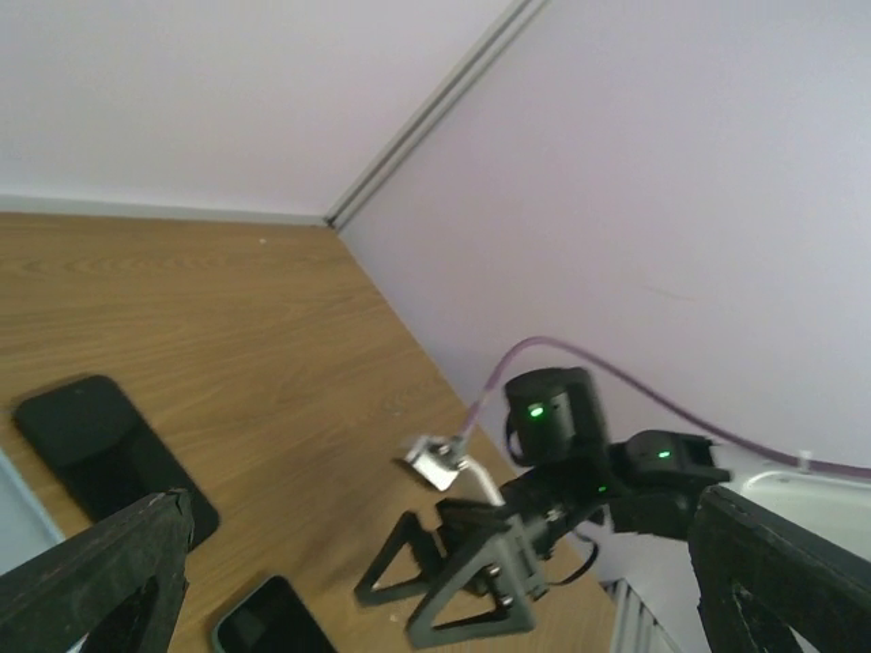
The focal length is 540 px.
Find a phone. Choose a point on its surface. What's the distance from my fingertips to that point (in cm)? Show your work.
Where the fingertips would meet: pixel (437, 523), depth: about 9.5 cm
Phone: pixel (83, 425), depth: about 36.6 cm
Forward = object depth - fingertip depth = 36.6 - 9.5 = 27.1 cm
Right of the fingertips: about -24.3 cm
Down from the fingertips: about 3.0 cm
Total distance = sqrt(forward^2 + right^2 + down^2) = sqrt(27.1^2 + (-24.3)^2 + 3.0^2) = 36.5 cm
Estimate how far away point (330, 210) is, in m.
0.875
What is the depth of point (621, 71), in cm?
69.2
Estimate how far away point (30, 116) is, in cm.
41.9
